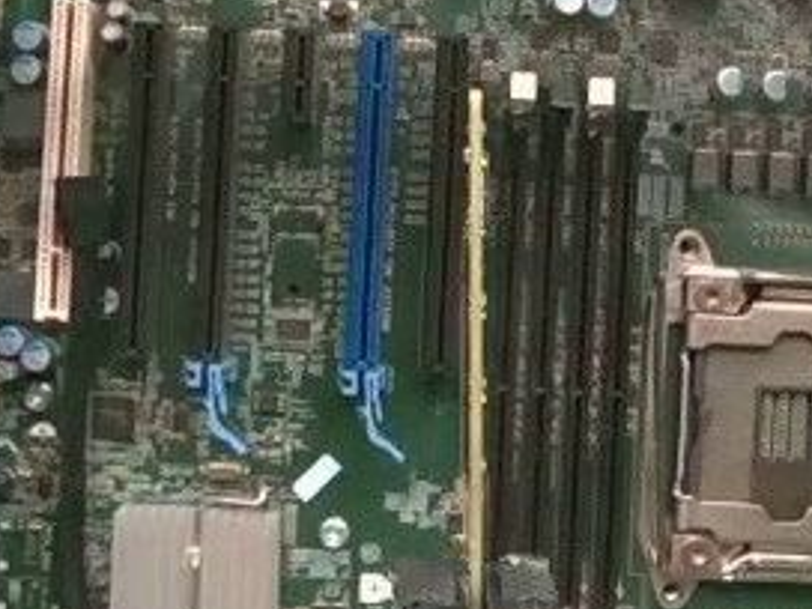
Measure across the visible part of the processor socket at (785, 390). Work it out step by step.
True size ≈ 8.2 cm
Endpoints: (777, 579), (791, 275)
Apparent size = √((791 − 777)² + (579 − 275)²) = 304 px
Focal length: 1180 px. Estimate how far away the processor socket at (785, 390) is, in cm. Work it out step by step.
Distance = focal length × true size ÷ apparent size = 1180 × 8.2 ÷ 304 = 31.8 cm
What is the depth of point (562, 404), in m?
0.319
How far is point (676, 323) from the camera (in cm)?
32.1
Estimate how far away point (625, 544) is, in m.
0.320
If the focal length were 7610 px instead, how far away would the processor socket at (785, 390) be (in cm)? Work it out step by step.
Distance = focal length × true size ÷ apparent size = 7610 × 8.2 ÷ 304 = 205.3 cm
